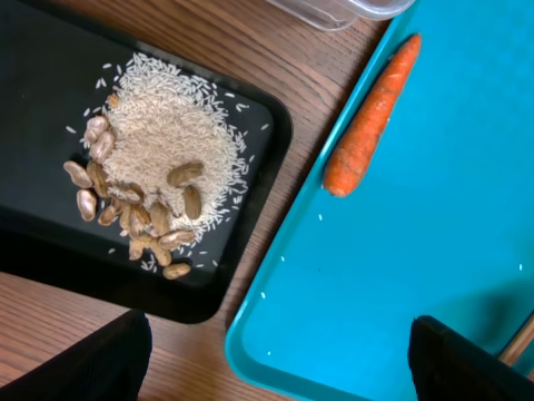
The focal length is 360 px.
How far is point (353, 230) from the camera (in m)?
0.311
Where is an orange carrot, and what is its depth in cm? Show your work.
Location: (350, 157)
Edge pixels: (333, 194), (412, 35)
Span in pixels = sqrt((412 - 333)^2 + (194 - 35)^2) = 178 px
Physical span ≈ 12.7 cm
Distance from the camera = focal length * physical span / span in pixels = 360 * 12.7 / 178 = 25.7 cm
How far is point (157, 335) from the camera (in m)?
0.330
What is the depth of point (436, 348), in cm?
8.0
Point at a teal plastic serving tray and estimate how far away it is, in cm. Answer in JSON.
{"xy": [498, 182], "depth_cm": 30.8}
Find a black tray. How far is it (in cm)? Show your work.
Location: (15, 71)
Edge pixels: (47, 284), (118, 34)
Span in pixels = sqrt((118 - 47)^2 + (284 - 34)^2) = 260 px
Physical span ≈ 18.5 cm
Distance from the camera = focal length * physical span / span in pixels = 360 * 18.5 / 260 = 25.6 cm
